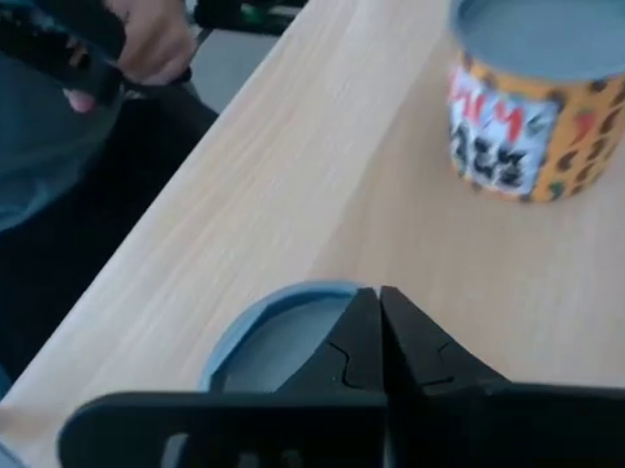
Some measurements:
[INFO] the surface at (x=304, y=91) camera distance: 20.3cm
[INFO] camera depth of the surface at (x=324, y=137): 18.4cm
[INFO] the surface at (x=181, y=203) observed depth: 18.8cm
[INFO] depth of the surface at (x=518, y=246): 13.5cm
[INFO] camera-to-surface at (x=117, y=276) distance: 17.8cm
[INFO] distance camera to the surface at (x=257, y=189): 18.0cm
